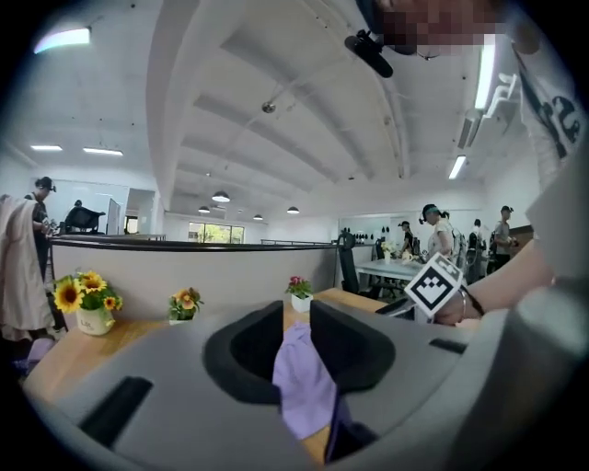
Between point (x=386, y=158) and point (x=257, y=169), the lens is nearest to point (x=386, y=158).
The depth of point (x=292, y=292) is 54 centimeters.
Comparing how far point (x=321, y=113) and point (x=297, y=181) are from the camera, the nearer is point (x=321, y=113).
